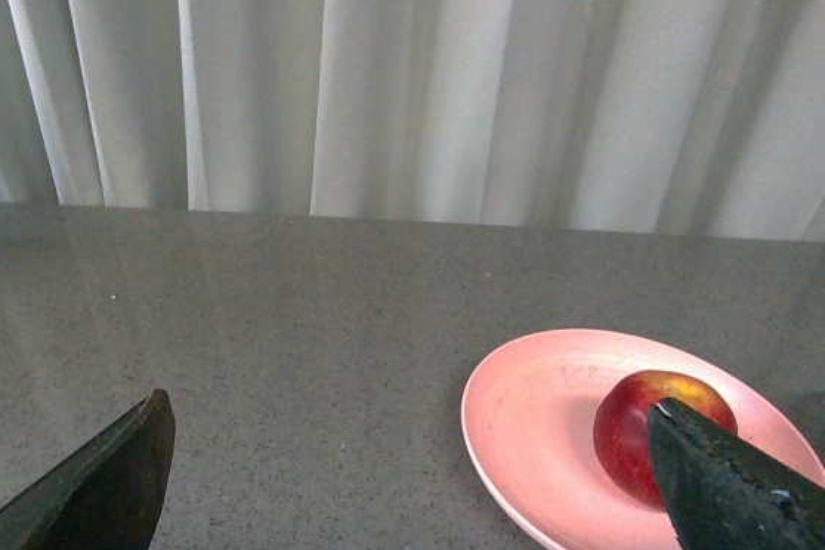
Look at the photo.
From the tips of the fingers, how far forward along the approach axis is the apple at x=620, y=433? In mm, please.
About 189 millimeters along the axis.

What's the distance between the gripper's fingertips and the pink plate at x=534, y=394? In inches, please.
Distance is 15.1 inches.

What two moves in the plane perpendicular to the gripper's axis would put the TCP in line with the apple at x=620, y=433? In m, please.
It's 0.156 meters right and 0.185 meters down in the gripper's frame.

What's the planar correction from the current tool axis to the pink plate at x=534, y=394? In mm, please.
It's 134 millimeters right and 228 millimeters down.

